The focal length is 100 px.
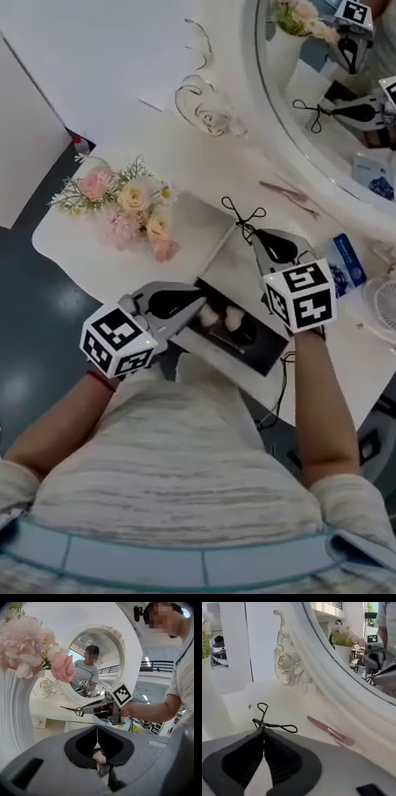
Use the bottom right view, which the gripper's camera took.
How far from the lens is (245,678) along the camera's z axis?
95.3cm

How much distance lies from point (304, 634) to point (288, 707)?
0.185 metres

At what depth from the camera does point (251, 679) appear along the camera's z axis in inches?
39.74

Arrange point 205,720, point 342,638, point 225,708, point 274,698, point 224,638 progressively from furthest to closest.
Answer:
1. point 224,638
2. point 342,638
3. point 274,698
4. point 225,708
5. point 205,720

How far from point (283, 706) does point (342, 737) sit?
15.6cm

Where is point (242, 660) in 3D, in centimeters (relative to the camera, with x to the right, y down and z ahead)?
(-56.9, -40.2, 83.9)

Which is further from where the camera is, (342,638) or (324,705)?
(342,638)

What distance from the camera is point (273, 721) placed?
0.734 ft

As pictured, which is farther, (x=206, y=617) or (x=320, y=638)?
(x=320, y=638)

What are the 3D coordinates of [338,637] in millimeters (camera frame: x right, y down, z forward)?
(188, -253, 386)

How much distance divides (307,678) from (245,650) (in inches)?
35.46

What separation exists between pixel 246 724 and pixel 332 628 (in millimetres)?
531

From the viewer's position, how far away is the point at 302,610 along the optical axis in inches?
7.28

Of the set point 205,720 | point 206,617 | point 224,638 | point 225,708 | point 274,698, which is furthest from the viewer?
point 224,638

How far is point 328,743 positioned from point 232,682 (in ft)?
3.510

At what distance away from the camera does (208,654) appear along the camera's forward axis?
13.1 centimetres

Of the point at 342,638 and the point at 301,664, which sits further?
the point at 342,638

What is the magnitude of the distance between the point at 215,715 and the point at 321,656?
28.0cm

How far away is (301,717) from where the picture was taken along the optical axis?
0.798ft

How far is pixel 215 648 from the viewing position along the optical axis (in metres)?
1.481

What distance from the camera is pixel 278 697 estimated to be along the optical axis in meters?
0.296

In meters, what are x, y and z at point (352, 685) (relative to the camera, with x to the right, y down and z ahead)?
(0.093, -0.020, 0.169)

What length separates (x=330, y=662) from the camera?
0.625 ft
